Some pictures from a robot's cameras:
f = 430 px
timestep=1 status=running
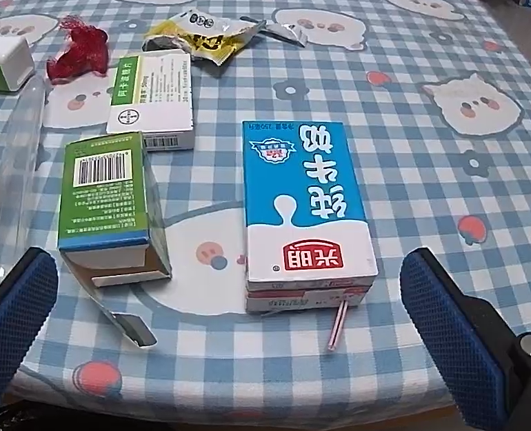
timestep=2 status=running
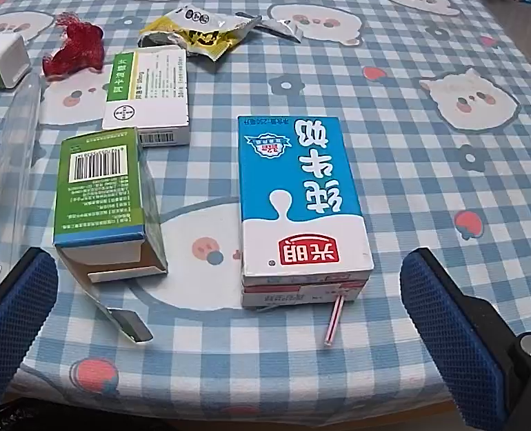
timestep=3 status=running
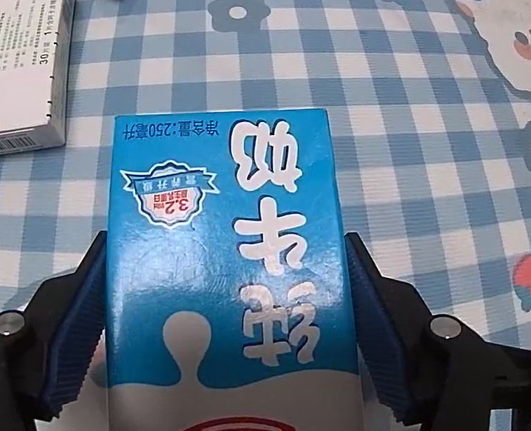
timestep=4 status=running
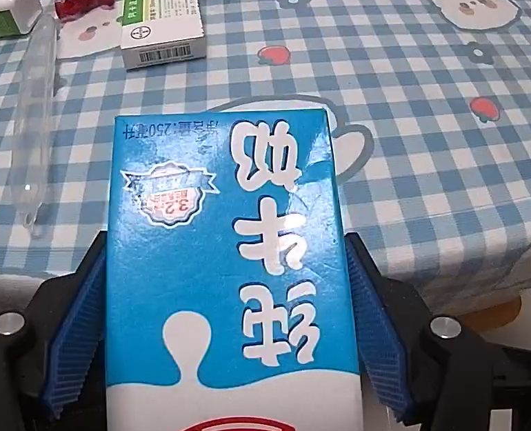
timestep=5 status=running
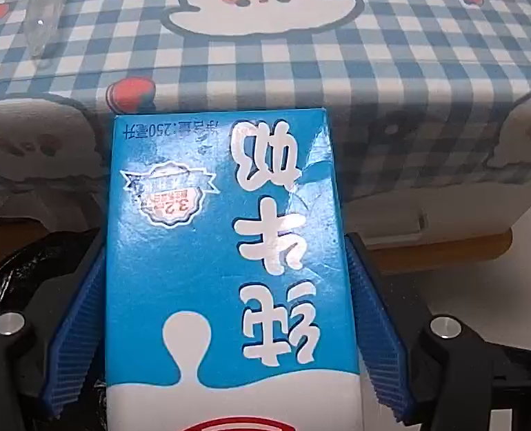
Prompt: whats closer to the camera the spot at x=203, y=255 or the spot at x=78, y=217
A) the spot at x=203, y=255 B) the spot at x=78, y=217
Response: A

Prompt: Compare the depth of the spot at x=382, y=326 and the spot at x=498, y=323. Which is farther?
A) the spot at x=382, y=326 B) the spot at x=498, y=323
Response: B

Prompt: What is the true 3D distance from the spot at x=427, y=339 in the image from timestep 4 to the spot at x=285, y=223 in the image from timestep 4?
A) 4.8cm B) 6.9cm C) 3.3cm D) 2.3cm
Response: A

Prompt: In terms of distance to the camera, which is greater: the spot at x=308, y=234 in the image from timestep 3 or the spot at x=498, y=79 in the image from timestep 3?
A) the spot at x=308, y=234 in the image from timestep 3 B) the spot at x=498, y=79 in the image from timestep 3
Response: B

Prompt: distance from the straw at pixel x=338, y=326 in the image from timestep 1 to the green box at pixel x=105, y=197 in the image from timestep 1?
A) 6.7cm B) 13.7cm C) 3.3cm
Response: B

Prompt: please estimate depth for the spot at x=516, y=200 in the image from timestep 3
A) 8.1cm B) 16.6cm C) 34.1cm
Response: B

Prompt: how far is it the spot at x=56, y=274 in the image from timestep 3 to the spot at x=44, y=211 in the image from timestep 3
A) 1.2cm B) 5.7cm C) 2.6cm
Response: C

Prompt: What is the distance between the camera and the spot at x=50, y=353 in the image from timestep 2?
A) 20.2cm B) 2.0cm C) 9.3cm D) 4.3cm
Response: A

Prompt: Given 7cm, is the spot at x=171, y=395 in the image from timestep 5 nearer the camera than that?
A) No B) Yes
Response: A

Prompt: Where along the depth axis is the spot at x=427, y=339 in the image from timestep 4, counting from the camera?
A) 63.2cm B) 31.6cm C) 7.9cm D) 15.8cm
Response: C

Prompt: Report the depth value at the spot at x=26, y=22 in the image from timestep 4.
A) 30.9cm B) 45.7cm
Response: A

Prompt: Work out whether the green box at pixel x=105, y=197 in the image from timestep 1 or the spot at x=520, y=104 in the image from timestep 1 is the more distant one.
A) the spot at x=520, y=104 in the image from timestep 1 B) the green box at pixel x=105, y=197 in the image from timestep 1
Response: A

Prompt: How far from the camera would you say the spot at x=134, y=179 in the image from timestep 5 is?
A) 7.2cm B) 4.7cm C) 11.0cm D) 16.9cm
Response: C

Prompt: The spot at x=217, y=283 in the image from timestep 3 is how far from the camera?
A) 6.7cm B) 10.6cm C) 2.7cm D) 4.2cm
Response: B

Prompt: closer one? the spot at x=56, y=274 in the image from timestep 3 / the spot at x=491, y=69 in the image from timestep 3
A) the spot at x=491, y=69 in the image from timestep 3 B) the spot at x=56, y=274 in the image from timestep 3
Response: B

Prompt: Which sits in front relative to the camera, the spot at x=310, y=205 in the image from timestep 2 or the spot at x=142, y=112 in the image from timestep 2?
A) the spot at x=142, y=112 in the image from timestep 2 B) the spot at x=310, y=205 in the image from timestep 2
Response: B

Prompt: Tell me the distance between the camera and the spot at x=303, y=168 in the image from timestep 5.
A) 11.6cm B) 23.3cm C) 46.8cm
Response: A

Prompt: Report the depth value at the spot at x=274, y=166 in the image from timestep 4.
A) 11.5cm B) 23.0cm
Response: A

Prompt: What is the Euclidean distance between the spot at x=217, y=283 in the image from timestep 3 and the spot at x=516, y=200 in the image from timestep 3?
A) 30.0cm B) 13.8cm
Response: B

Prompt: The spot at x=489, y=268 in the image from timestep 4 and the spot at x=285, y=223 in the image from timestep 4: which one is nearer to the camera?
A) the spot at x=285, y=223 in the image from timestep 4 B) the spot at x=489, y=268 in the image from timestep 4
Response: A

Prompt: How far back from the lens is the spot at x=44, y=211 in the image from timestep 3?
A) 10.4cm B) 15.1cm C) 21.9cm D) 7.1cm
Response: B

